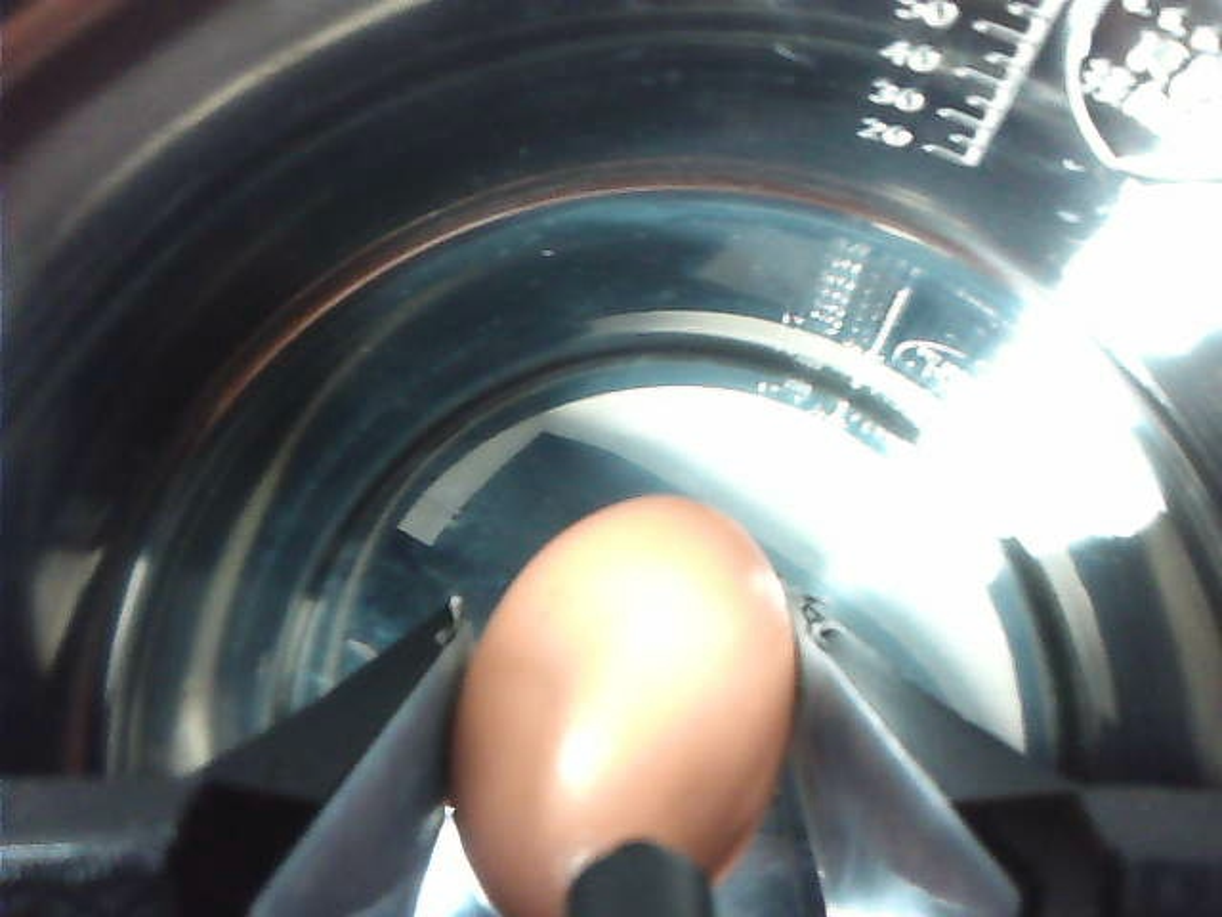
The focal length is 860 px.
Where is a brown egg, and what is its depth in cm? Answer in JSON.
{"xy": [627, 698], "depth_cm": 9.7}
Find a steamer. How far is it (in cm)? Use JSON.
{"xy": [573, 289], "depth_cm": 15.6}
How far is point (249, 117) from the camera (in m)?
0.106
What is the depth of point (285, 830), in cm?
7.5
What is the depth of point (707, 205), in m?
0.143
